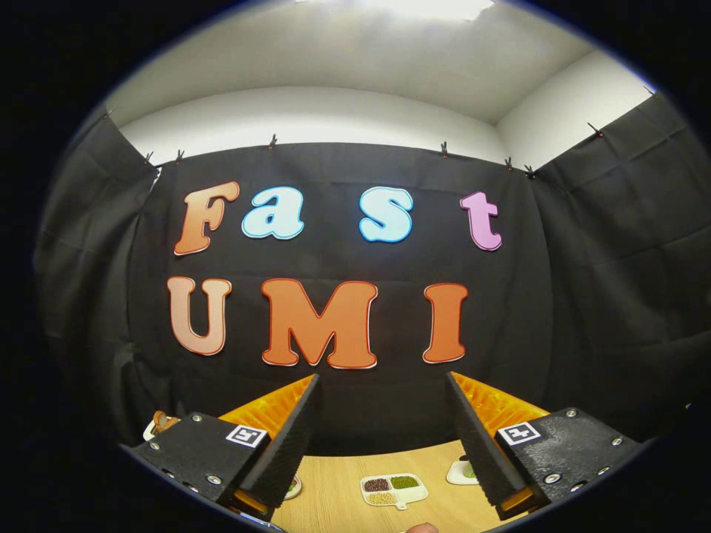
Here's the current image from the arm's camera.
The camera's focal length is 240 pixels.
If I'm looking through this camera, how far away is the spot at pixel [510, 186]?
884 millimeters.
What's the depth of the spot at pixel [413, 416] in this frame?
618 millimeters.
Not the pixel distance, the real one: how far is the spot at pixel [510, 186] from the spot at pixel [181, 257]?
1394 millimeters.
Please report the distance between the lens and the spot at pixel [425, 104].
1556 millimeters.
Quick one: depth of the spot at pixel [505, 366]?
662 millimeters.
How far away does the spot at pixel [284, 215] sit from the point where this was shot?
773 millimeters.
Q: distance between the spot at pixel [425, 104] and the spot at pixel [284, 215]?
1775 millimeters.
